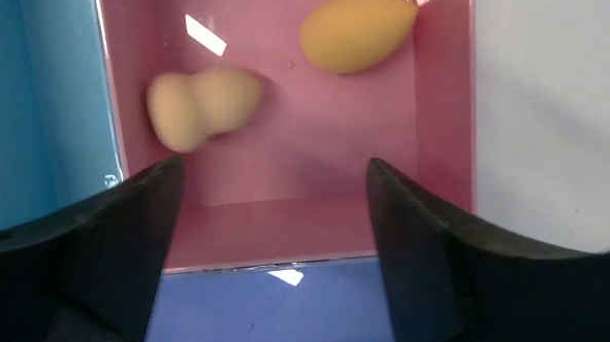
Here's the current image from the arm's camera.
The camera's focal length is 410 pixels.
Query: Horizontally in the photo, is the path from the tan sponge near x=202, y=109 to the orange-yellow sponge near x=356, y=31 to the right or to the left? Return JSON.
Result: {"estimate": "right"}
Query: Picture-wise, does getting the orange-yellow sponge near x=356, y=31 to the tan sponge near x=202, y=109 require moving it down or up? Return JSON.
Result: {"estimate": "down"}
Query: Does 10 centimeters of forward motion undershoot the tan sponge near x=202, y=109, in terms of where the gripper's fingertips end up? Return JSON.
Result: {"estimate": false}
